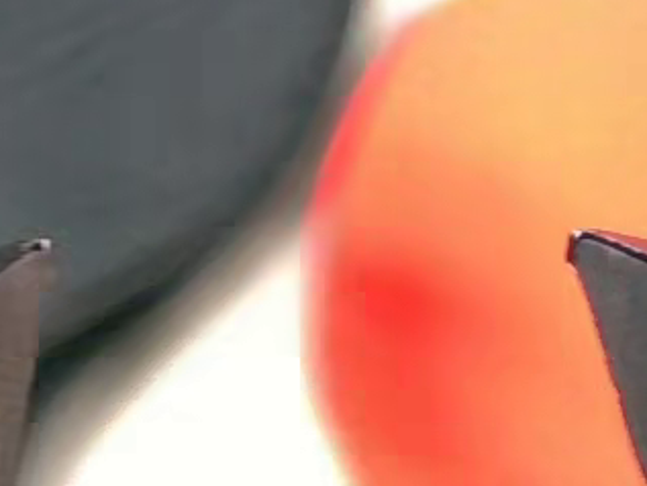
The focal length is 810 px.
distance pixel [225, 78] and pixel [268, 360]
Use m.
About 0.078 metres

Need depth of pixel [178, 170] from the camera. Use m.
About 0.214 metres

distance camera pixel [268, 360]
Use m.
About 0.215 metres

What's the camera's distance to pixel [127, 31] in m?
About 0.227 metres

